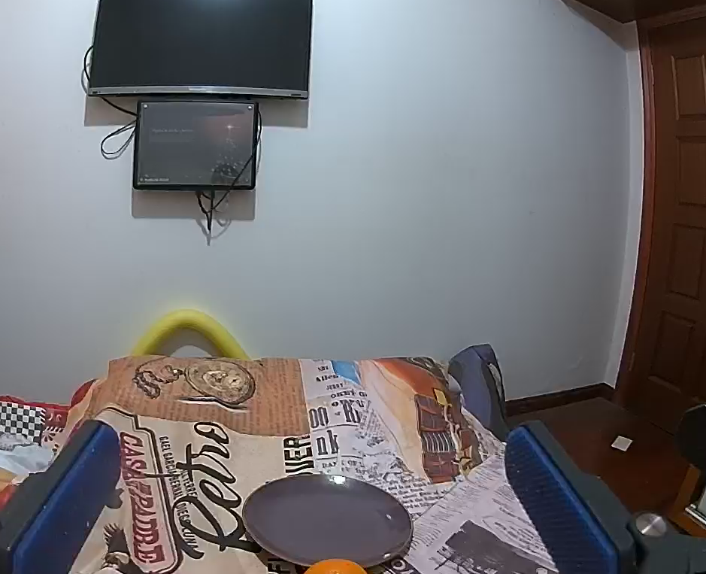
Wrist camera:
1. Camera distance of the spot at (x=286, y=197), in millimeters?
It's 1534 millimeters away.
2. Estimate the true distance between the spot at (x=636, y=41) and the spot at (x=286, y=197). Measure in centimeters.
About 202.5 centimeters, straight-line.
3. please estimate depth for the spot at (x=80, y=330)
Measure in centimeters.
The depth is 138.3 centimeters.
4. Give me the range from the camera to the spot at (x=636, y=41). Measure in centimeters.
Approximately 184.7 centimeters.
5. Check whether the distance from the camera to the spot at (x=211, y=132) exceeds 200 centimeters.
nope
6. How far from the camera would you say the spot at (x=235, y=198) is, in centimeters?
The camera is 148.1 centimeters from the spot at (x=235, y=198).
